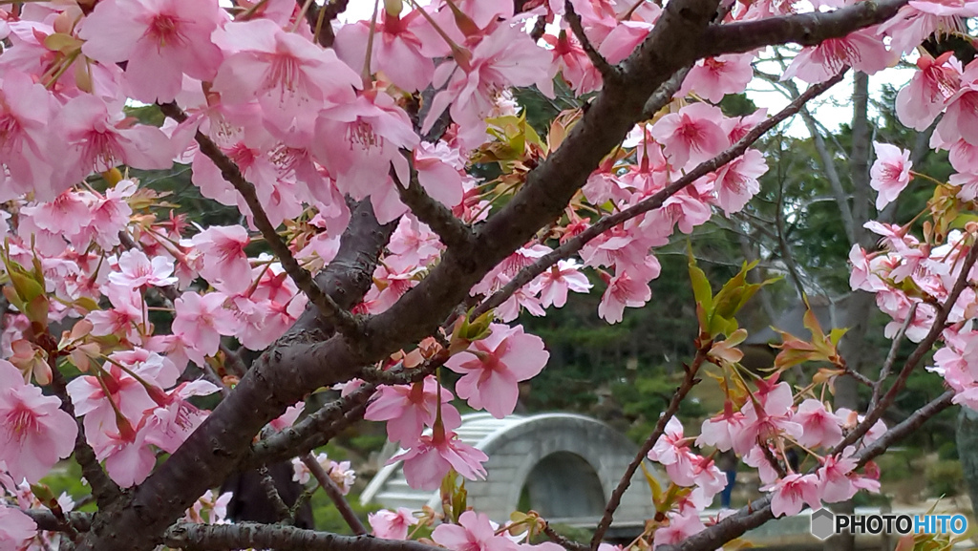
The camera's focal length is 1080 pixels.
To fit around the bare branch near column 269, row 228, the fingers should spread 0.9 cm.
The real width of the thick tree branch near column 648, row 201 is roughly 1.0 cm.
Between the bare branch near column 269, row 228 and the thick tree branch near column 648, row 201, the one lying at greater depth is the thick tree branch.
